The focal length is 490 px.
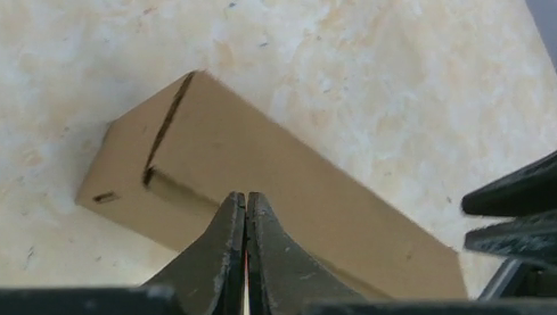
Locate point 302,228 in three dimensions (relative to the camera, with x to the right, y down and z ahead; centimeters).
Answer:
(0.9, 2.9, 20.5)

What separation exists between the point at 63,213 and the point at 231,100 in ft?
0.363

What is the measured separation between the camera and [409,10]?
445 millimetres

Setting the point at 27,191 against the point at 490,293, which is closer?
the point at 27,191

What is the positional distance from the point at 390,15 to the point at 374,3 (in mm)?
20

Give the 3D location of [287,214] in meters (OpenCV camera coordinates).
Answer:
(0.003, 0.023, 0.203)

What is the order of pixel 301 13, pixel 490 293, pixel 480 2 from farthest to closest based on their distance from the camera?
pixel 480 2, pixel 490 293, pixel 301 13

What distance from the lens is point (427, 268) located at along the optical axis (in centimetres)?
24.9

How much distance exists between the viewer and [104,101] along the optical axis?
263 millimetres

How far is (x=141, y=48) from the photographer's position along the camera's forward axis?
11.09 inches

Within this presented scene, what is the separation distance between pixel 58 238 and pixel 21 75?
8.4 cm

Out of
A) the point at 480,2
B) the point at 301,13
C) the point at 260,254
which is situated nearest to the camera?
the point at 260,254

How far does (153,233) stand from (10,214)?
6.9 cm

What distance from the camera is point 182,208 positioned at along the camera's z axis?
0.190 m

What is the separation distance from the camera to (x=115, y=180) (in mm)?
206

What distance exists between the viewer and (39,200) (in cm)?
23.6

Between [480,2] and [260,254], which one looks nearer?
[260,254]

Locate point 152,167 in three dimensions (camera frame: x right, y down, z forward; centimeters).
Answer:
(-4.6, 0.4, 17.8)

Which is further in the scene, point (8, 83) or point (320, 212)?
point (8, 83)

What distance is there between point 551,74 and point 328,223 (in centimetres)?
49.7

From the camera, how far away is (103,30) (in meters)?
0.269

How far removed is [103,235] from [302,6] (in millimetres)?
220

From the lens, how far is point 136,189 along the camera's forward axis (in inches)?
7.28
